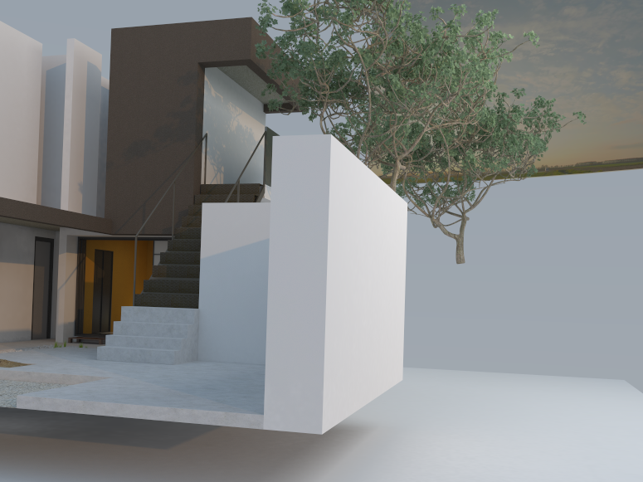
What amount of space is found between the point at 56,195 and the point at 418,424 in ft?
29.6

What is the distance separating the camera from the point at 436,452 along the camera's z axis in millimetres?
8178

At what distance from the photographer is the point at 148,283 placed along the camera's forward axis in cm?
1105

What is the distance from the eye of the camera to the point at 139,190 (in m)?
13.1

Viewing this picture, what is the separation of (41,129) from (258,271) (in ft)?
24.4

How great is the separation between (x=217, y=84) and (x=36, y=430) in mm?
7547

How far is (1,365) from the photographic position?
28.8 ft

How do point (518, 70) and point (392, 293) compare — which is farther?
point (518, 70)

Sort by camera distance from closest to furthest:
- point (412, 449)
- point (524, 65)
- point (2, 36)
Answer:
point (412, 449) < point (2, 36) < point (524, 65)

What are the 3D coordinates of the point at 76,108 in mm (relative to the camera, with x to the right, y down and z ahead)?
(-4714, -2551, 14135)

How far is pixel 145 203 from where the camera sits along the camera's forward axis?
13071mm

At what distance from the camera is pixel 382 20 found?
10.8 metres

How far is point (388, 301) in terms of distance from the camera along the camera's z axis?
28.0ft

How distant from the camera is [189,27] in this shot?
43.0 feet

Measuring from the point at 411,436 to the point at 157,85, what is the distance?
25.6 feet

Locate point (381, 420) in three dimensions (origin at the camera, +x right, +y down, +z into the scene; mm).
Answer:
(842, 2528, 10237)

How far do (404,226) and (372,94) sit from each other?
3.29 meters

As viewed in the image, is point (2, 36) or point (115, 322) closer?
point (115, 322)

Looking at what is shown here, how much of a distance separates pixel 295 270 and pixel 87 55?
1048cm

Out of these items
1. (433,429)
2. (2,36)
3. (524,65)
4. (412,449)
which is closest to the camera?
(412,449)

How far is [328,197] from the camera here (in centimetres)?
580

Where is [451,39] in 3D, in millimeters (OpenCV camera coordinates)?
(1829, -2829, 10529)
